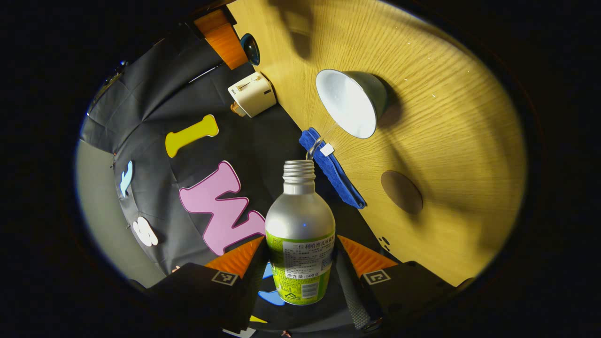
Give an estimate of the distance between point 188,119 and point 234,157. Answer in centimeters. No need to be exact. 49cm
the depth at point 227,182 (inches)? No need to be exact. 22in
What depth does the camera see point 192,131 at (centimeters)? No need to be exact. 66cm
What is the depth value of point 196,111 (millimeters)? 681mm
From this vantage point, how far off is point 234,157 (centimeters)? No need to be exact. 62cm
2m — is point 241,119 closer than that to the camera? Yep
